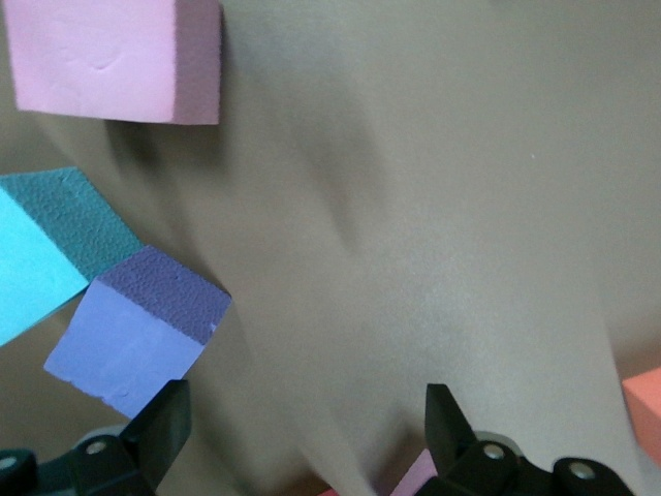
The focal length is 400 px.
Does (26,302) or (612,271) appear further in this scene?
(612,271)

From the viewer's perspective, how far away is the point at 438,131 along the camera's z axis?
0.218m

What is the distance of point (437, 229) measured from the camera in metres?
0.234

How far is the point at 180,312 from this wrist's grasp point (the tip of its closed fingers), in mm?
83

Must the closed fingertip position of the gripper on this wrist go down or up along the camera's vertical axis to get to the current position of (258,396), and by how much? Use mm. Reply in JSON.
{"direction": "down", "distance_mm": 34}

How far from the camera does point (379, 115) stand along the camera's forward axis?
216mm

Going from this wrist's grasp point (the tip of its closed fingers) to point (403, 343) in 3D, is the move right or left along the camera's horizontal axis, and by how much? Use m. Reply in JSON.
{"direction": "right", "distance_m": 0.055}

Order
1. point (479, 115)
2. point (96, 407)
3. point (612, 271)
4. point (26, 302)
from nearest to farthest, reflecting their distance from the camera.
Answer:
1. point (26, 302)
2. point (479, 115)
3. point (612, 271)
4. point (96, 407)

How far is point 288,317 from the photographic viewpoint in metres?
0.251

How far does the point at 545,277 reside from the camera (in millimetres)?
242

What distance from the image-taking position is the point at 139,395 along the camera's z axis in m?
0.200

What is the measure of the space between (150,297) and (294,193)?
94 mm

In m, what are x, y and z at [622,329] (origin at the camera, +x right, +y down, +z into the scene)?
(0.183, 0.049, 0.252)

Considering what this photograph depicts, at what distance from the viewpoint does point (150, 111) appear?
0.160 m

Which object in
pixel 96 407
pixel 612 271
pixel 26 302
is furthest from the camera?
pixel 96 407

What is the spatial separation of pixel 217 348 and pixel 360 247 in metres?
0.114

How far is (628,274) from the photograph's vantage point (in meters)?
0.241

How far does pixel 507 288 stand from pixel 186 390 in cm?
19.0

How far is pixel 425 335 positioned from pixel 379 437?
0.275 ft

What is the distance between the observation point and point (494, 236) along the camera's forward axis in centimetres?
23.5

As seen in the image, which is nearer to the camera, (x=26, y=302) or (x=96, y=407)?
(x=26, y=302)

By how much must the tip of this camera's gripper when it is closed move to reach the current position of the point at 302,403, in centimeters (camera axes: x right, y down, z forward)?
(-1.1, 4.0, 10.5)

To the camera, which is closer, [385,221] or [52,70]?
[52,70]

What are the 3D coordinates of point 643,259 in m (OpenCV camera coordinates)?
(0.186, 0.004, 0.238)

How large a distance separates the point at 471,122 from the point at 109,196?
208mm

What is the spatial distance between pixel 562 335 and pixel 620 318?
36 millimetres

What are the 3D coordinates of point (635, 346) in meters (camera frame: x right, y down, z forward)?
(0.195, 0.061, 0.256)
